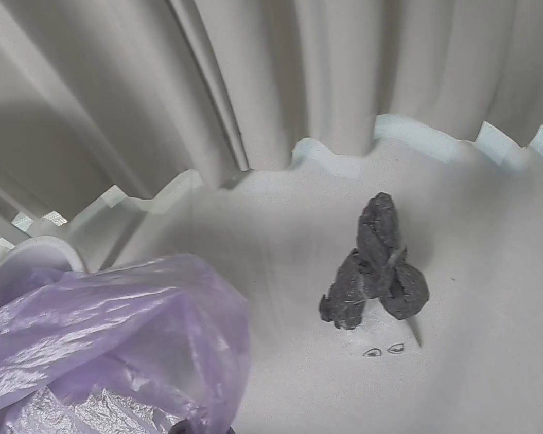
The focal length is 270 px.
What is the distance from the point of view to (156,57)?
0.304 m

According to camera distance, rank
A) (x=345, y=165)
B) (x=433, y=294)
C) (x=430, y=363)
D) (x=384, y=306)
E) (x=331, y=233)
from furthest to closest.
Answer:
(x=345, y=165) > (x=331, y=233) > (x=433, y=294) > (x=430, y=363) > (x=384, y=306)

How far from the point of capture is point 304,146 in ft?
1.956

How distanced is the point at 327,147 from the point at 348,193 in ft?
0.328

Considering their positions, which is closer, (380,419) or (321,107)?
(380,419)

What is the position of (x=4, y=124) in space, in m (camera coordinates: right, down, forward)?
(-0.459, -0.207, 0.331)

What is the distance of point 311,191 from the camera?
0.520 metres

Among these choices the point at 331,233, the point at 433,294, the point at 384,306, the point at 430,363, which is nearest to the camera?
the point at 384,306

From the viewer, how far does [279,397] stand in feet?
1.010

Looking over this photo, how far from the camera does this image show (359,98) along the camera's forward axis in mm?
427

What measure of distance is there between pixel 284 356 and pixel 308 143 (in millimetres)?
435

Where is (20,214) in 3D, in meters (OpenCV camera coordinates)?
(-0.743, -0.054, 0.588)

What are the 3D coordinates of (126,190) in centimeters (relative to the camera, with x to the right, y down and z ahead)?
(-30.7, -7.0, 52.8)

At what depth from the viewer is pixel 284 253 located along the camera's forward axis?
1.459ft

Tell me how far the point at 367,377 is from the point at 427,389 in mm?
88

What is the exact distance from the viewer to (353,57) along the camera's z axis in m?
0.376

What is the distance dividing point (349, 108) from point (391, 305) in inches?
12.62

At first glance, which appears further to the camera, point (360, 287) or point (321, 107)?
point (321, 107)

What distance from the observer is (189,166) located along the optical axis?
558 mm

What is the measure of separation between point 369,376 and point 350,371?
1.04 inches

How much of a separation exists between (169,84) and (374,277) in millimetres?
346

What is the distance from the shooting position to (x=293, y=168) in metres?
0.561

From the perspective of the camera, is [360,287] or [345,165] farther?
[345,165]
